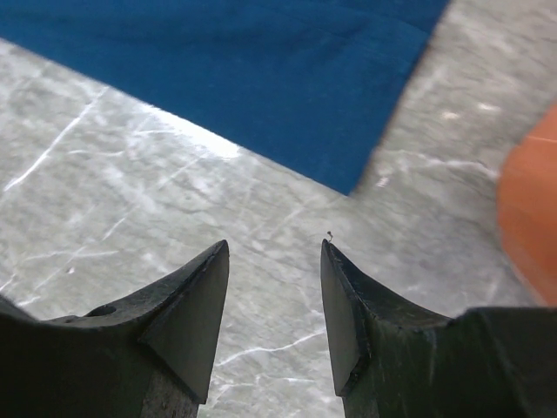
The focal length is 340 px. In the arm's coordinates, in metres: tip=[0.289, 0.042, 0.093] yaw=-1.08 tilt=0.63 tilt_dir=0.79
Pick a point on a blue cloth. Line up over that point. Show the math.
Blue cloth: pixel (298, 80)
Going straight down, the gripper lands at: (304, 201)
Gap right in the image ≈ -0.004 m
Gap up in the image ≈ 0.076 m
Image right, in the arm's axes = (cos(yaw), sin(yaw)) = (cos(-1.08), sin(-1.08)) = (0.471, -0.882)
Image up, in the arm's axes = (-sin(yaw), cos(yaw)) = (0.882, 0.471)
Move = gap right · image right + gap up · image up = -0.004 · (0.471, -0.882) + 0.076 · (0.882, 0.471) = (0.065, 0.039) m
Target = tip + move = (0.289, 0.042) + (0.065, 0.039) = (0.354, 0.081) m
Distance to move = √(0.065² + 0.039²) = 0.076 m
Lined up before moving (within 0.02 m)? 0.076 ≥ 0.02, so no
